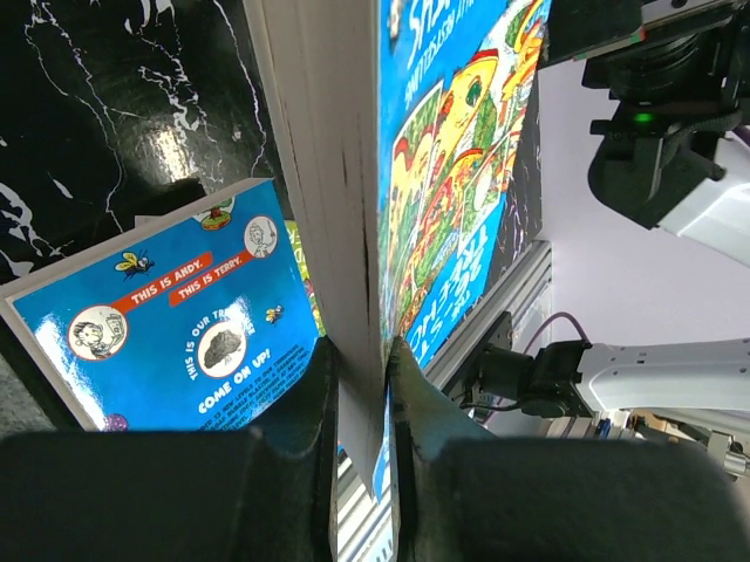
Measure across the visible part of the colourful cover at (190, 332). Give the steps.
Actual size ≈ 12.8 cm
Endpoints: (69, 388), (301, 281)
Apparent size = √((301 - 69)² + (388 - 281)²) = 255 px
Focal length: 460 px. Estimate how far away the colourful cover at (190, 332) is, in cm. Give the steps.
Distance = focal length · actual size / apparent size = 460 · 12.8 / 255 = 23.1 cm
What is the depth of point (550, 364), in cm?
54.2
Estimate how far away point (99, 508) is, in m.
0.03
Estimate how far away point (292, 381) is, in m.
0.28
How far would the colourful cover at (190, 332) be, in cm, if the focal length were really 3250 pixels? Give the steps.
Distance = focal length · actual size / apparent size = 3250 · 12.8 / 255 = 163.1 cm
